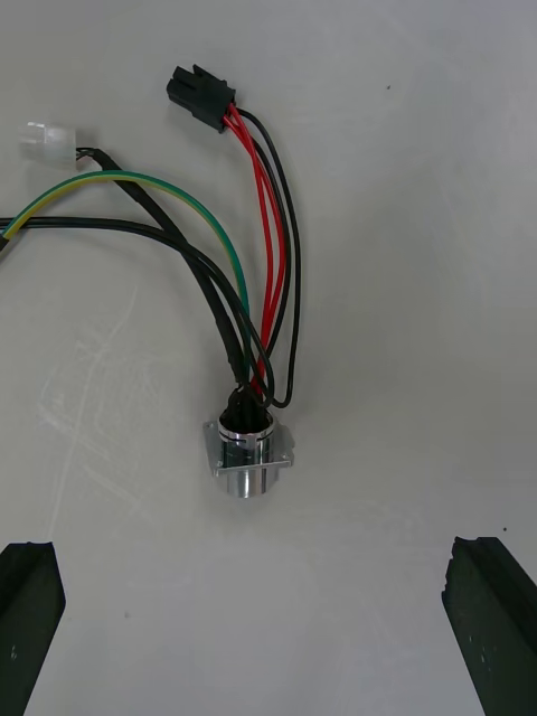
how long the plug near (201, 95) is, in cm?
The estimate for the length of the plug near (201, 95) is 2.4 centimetres.
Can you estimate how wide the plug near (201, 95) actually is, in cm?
Measured across, the plug near (201, 95) comes to 1.6 centimetres.
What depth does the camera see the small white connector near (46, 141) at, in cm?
The camera sees the small white connector near (46, 141) at a depth of 16.8 centimetres.
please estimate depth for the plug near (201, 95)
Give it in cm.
The plug near (201, 95) has a depth from the camera of 16.3 centimetres.
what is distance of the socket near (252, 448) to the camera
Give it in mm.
The socket near (252, 448) sits 157 millimetres from the camera.
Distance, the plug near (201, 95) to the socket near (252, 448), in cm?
The segment joining the plug near (201, 95) and the socket near (252, 448) has a length of 13.2 centimetres.
